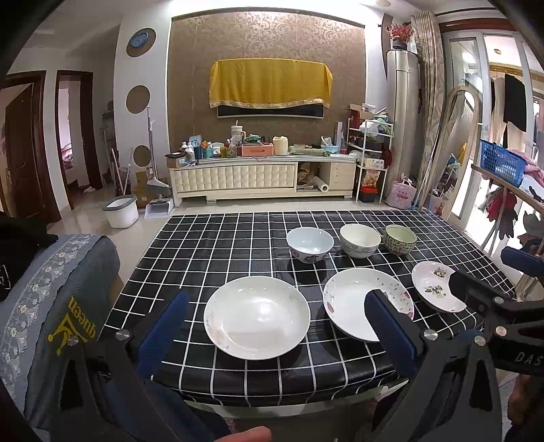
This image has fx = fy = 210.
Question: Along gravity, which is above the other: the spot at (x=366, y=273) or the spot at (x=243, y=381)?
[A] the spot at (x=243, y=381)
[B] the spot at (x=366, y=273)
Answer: [B] the spot at (x=366, y=273)

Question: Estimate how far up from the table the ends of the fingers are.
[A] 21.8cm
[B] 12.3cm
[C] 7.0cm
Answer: [A] 21.8cm

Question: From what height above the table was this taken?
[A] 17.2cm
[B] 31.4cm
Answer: [B] 31.4cm

